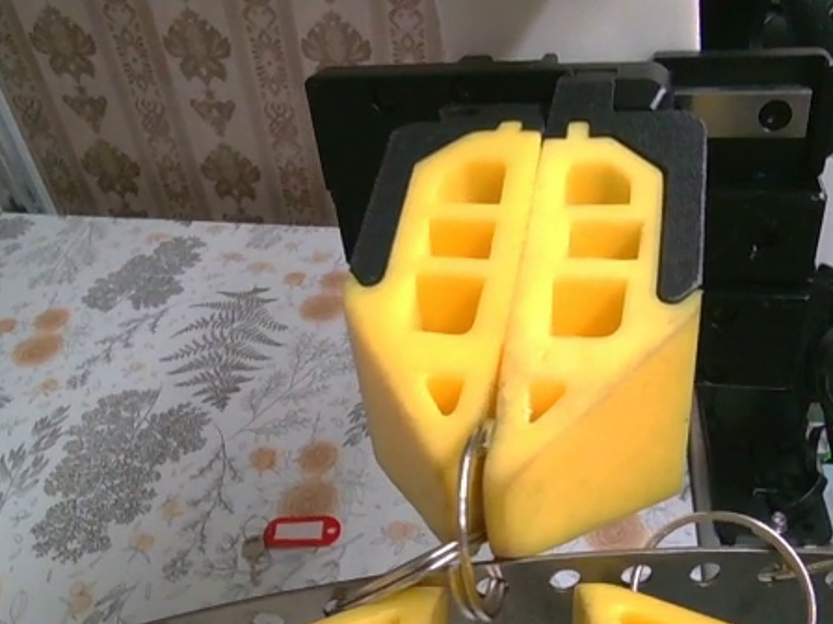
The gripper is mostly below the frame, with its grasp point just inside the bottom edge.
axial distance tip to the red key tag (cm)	30
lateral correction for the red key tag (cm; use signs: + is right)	-12
